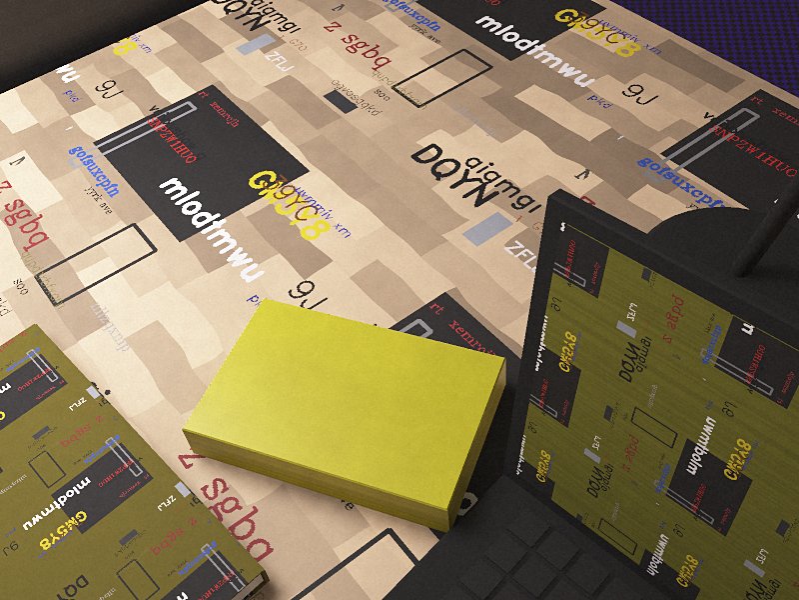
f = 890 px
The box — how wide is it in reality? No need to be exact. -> 11 centimetres
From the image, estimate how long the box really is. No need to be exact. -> 16 centimetres
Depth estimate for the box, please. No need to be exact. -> 51 centimetres
